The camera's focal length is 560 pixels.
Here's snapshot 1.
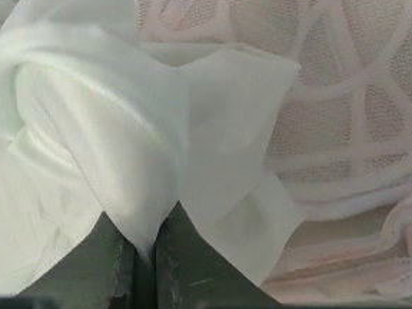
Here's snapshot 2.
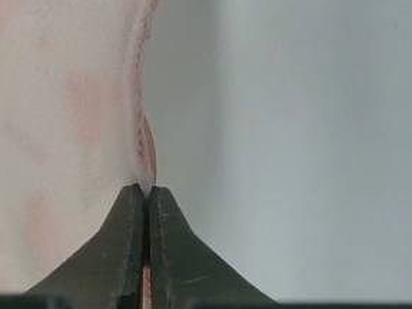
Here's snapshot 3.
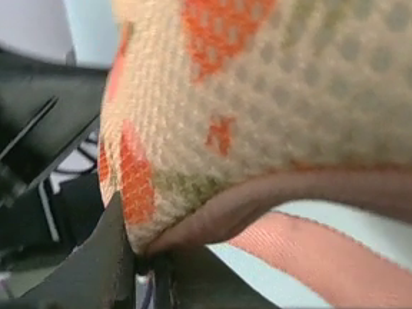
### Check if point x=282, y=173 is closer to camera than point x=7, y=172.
yes

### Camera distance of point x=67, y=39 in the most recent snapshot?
74.1cm

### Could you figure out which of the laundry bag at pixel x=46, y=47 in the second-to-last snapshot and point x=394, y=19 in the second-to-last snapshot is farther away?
point x=394, y=19 in the second-to-last snapshot

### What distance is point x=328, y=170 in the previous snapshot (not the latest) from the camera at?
23.0cm

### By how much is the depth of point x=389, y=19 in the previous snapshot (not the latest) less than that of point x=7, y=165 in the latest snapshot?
6.1cm

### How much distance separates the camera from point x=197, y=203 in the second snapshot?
23.9cm

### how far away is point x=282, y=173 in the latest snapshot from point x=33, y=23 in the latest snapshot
69.3cm

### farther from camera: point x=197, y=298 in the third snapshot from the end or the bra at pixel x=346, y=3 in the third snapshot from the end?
the bra at pixel x=346, y=3 in the third snapshot from the end

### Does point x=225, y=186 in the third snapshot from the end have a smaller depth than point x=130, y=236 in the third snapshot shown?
no

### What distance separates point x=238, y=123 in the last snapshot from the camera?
8.9cm

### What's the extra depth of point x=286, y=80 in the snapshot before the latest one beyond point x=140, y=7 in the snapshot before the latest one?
5.8cm

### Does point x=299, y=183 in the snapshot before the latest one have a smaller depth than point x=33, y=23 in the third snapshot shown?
yes

